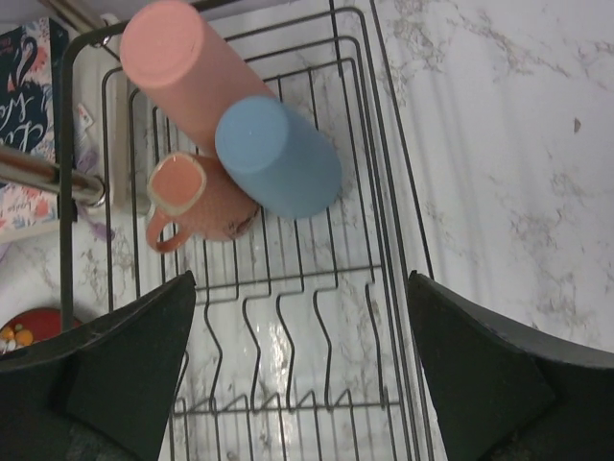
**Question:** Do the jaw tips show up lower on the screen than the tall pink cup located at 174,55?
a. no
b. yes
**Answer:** b

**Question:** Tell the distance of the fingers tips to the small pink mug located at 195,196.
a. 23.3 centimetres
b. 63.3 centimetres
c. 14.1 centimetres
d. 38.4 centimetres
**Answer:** c

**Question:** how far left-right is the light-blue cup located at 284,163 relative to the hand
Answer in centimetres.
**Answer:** Left 1.0 centimetres.

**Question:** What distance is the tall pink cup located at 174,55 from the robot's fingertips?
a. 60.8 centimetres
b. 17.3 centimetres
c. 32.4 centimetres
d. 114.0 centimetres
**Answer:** b

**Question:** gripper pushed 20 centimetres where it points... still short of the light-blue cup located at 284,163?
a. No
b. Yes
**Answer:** a

